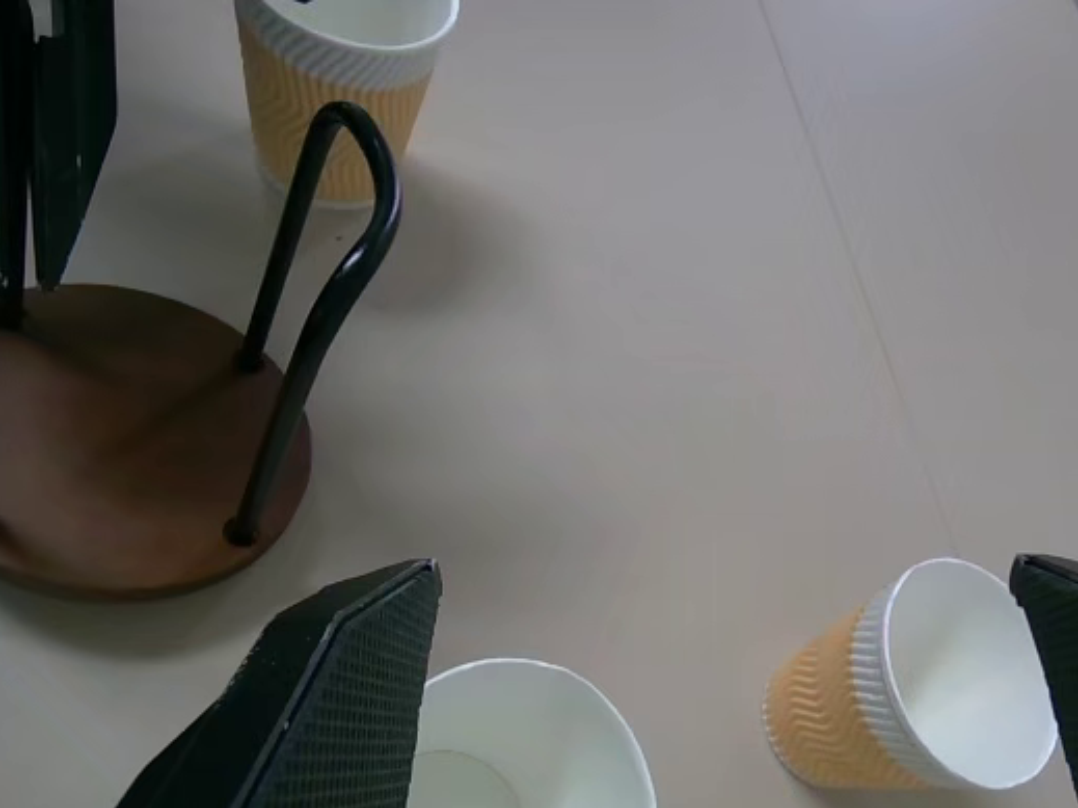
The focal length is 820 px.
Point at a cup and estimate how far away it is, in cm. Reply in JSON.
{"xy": [921, 694], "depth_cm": 30.5}
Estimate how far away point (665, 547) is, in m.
0.33
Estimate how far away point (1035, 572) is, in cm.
9.7
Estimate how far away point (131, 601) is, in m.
0.24
